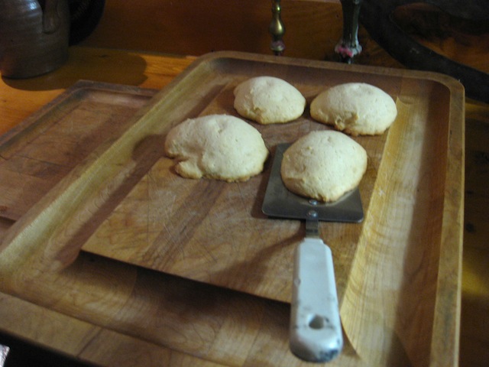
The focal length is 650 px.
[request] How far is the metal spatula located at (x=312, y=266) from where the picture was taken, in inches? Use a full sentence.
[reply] The distance from the camera to the metal spatula located at (x=312, y=266) is 17.2 inches.
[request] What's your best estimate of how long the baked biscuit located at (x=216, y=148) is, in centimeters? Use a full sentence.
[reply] In the real world, the longest dimension of the baked biscuit located at (x=216, y=148) is about 9.8 centimeters.
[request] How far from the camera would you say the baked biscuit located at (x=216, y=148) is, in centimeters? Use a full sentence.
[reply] From the viewpoint of this photo, the baked biscuit located at (x=216, y=148) is 61.3 centimeters away.
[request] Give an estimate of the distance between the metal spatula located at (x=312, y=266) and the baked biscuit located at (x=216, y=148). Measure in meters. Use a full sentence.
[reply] A straight line from the metal spatula located at (x=312, y=266) to the baked biscuit located at (x=216, y=148) would be 0.211 meters long.
